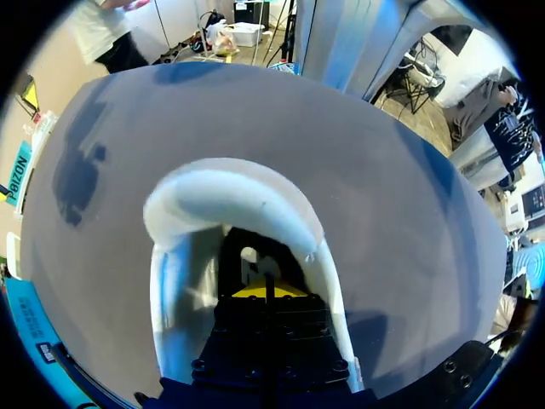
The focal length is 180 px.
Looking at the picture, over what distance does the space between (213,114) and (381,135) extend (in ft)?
0.697

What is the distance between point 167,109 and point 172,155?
8.5 centimetres

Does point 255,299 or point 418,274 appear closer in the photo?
point 255,299

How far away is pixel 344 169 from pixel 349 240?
0.072 metres

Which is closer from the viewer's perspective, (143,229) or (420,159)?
(143,229)

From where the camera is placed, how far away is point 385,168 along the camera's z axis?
0.176 metres

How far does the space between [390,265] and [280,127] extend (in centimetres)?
18.8

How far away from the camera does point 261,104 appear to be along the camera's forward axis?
19.0 cm

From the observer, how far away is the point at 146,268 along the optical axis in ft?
0.456

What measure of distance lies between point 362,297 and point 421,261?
3.73 inches

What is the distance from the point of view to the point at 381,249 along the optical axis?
0.503 ft

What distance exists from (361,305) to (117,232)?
26.7cm

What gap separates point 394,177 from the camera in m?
0.174

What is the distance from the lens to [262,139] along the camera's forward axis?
17.7 cm

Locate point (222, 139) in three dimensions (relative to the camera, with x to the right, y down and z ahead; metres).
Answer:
(-0.051, -0.073, 0.175)

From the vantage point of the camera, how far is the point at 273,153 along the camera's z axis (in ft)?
0.568

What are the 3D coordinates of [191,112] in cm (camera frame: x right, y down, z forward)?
(-10.0, -12.0, 18.5)

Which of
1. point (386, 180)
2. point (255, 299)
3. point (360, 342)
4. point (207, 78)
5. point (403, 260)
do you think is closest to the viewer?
point (255, 299)

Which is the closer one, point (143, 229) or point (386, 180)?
point (143, 229)

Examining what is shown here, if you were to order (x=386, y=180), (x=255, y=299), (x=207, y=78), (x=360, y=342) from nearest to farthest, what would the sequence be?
1. (x=255, y=299)
2. (x=360, y=342)
3. (x=386, y=180)
4. (x=207, y=78)

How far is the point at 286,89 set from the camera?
0.200 metres

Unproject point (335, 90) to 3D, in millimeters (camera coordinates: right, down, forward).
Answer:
(93, -169, 205)

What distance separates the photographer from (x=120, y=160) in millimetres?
166
